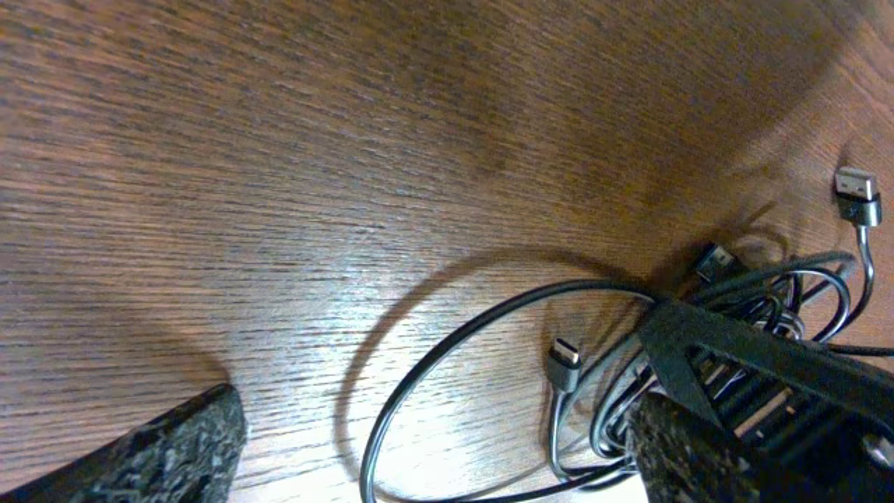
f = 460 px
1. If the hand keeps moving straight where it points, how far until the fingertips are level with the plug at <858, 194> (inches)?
4.8
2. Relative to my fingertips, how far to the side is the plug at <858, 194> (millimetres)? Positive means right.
184
